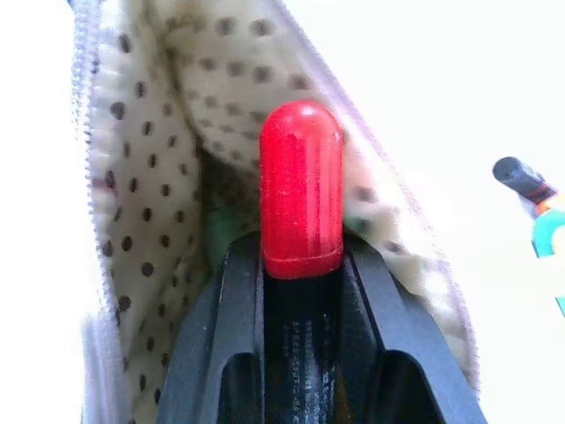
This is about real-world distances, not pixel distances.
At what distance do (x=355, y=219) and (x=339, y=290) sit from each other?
18 mm

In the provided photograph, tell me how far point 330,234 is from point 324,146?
0.018 m

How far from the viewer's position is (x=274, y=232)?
72 millimetres

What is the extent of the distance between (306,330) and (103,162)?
0.186ft

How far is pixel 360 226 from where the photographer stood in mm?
84

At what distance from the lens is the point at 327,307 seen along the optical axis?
0.076 meters

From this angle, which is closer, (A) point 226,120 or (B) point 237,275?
(B) point 237,275

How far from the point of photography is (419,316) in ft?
0.211

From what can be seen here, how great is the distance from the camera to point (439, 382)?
5.5cm

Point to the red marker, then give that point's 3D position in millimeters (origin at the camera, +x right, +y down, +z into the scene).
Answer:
(300, 189), at (5, -4, 69)

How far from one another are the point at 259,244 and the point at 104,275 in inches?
1.33

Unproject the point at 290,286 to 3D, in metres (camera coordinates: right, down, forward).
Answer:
(0.003, 0.016, 0.074)

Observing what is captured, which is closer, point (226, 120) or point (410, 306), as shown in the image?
point (410, 306)

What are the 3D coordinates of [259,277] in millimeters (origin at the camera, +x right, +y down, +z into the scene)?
(-4, 13, 69)

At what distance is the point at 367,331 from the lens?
0.062 metres

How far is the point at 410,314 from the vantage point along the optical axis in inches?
2.52

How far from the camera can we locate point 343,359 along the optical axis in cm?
7.7
